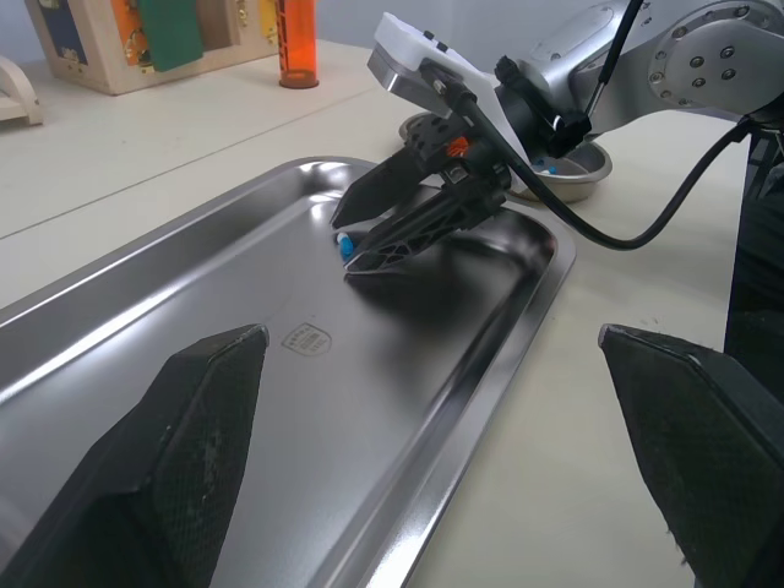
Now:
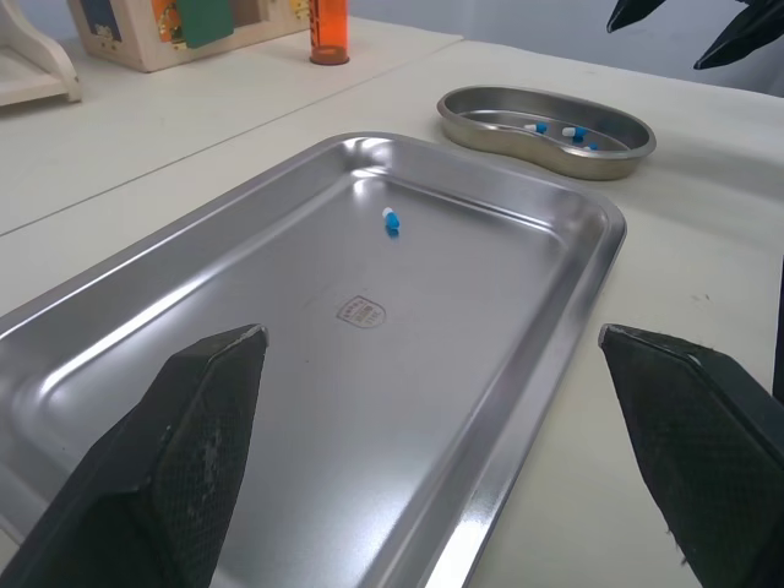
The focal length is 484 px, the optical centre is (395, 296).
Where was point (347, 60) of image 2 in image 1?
[316, 84]
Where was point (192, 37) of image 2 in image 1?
[160, 60]
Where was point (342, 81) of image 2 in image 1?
[310, 105]
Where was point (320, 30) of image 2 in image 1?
[288, 54]
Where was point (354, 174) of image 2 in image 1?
[312, 199]
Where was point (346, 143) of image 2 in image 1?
[302, 168]
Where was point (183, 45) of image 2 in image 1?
[150, 69]
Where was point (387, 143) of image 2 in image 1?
[344, 167]
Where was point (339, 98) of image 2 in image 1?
[305, 122]
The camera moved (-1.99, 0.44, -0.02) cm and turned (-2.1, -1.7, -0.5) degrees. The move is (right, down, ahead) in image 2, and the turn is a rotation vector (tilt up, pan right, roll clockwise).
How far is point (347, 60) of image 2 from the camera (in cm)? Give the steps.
Match in image 1: (316, 84)
Lens distortion: small
With the camera's turn undone = (316, 84) rotated by (2.1, 1.7, 0.5) degrees = (331, 63)
Disparity in x = 331 − 347 = -16 px
Pixels from centre = 331 − 395 = -64 px
Depth = (focal length × move right − pixels from centre × move ahead) / disparity = (484 × (-1.99) − (-64) × (-0.02)) / (-16) = (-963.16 − 1.28) / (-16) = -964.44 / (-16) = 60.3 cm
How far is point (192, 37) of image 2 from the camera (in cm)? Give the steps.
Match in image 1: (160, 60)
Lens distortion: small
With the camera's turn undone = (160, 60) rotated by (2.1, 1.7, 0.5) degrees = (175, 39)
Disparity in x = 175 − 192 = -17 px
Pixels from centre = 175 − 395 = -220 px
Depth = (focal length × move right − pixels from centre × move ahead) / disparity = (484 × (-1.99) − (-220) × (-0.02)) / (-17) = (-963.16 − 4.4) / (-17) = -967.56 / (-17) = 56.9 cm
